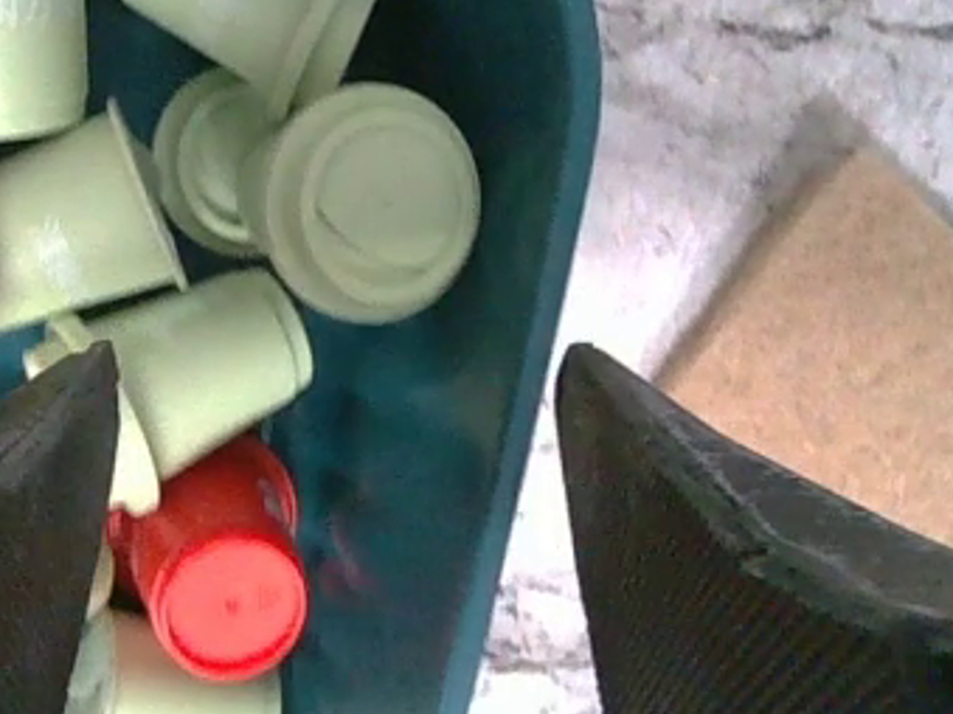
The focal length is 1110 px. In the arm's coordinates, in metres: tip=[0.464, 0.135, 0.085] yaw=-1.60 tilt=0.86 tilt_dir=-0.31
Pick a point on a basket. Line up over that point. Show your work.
Basket: pixel (532, 46)
Going straight down, the gripper lands at: (243, 335)
Offset right in the image ≈ 0.039 m
Offset up in the image ≈ 0.047 m
Image right, in the arm's axes = (cos(yaw), sin(yaw)) = (cos(-1.60), sin(-1.60)) = (-0.029, -1.000)
Image up, in the arm's axes = (-sin(yaw), cos(yaw)) = (1.000, -0.029)
Move = offset right * image right + offset up * image up = 0.039 * (-0.029, -1.000) + 0.047 * (1.000, -0.029) = (0.046, -0.040) m
Target = tip + move = (0.464, 0.135) + (0.046, -0.040) = (0.510, 0.095) m
Length of the move = sqrt(0.046^2 + (-0.040)^2) = 0.061 m
Lined up to begin with (within 0.02 m)? 0.061 >= 0.02, so no
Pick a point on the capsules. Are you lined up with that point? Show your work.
Capsules: pixel (40, 215)
Going straight down, the gripper lands at: (243, 335)
Offset right in the image ≈ -0.034 m
Offset up in the image ≈ 0.021 m
Image right, in the arm's axes = (cos(yaw), sin(yaw)) = (cos(-1.60), sin(-1.60)) = (-0.029, -1.000)
Image up, in the arm's axes = (-sin(yaw), cos(yaw)) = (1.000, -0.029)
Move = offset right * image right + offset up * image up = -0.034 * (-0.029, -1.000) + 0.021 * (1.000, -0.029) = (0.022, 0.033) m
Target = tip + move = (0.464, 0.135) + (0.022, 0.033) = (0.486, 0.168) m
Length of the move = sqrt(0.022^2 + 0.033^2) = 0.040 m
Lined up (within 0.02 m)? 0.040 >= 0.02, so no
